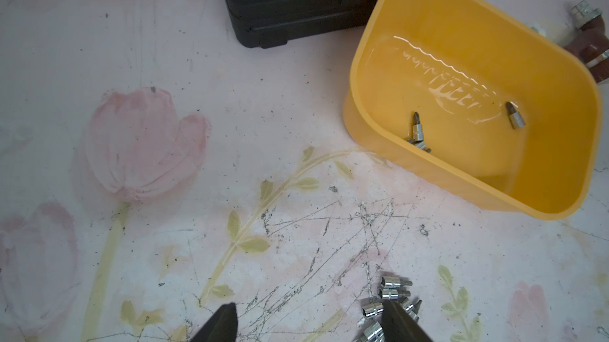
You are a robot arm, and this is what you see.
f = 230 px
(1) Hey, the gripper's getting a bit close to the shallow yellow plastic storage box located at (445, 60) — which way should it scoot sideways to back off?
Solution: left
(2) In this gripper-camera shot, is the black tool case located at (270, 18) positioned more than 40 centimeters from the fingertips, measured point to point?
Solution: no
(3) Does forward motion of 50 centimeters put the gripper's fingertips on the near side of the point level with the shallow yellow plastic storage box located at (445, 60)?
Solution: no
